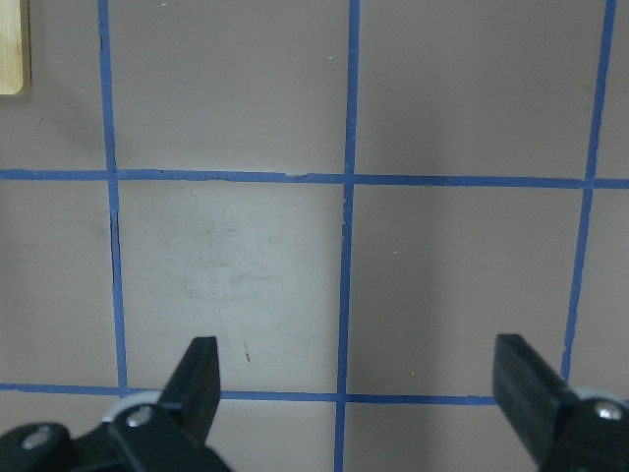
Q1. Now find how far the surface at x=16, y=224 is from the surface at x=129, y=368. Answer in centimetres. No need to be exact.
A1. 19 cm

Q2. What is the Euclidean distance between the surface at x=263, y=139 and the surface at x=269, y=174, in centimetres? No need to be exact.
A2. 4 cm

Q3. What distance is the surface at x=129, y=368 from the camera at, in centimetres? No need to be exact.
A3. 50 cm

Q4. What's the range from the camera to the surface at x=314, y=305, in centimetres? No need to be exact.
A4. 48 cm

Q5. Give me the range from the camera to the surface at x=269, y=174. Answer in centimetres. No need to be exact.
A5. 46 cm

